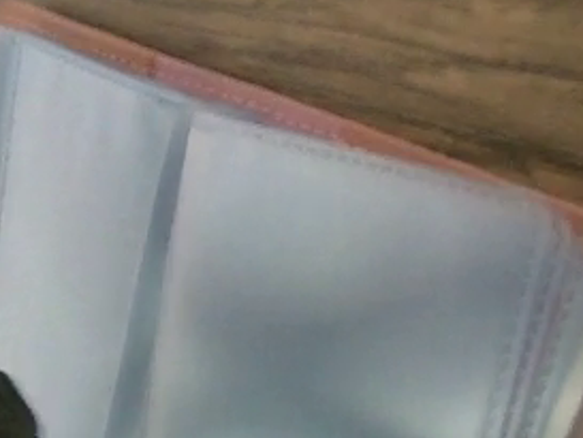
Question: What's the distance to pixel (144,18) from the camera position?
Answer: I'd estimate 153 mm.

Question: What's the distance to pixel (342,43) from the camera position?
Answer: I'd estimate 119 mm.

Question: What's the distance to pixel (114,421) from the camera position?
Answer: I'd estimate 149 mm.

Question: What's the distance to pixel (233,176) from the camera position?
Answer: I'd estimate 122 mm.

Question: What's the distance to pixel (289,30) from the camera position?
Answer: I'd estimate 126 mm.

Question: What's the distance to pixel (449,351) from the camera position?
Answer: I'd estimate 97 mm.

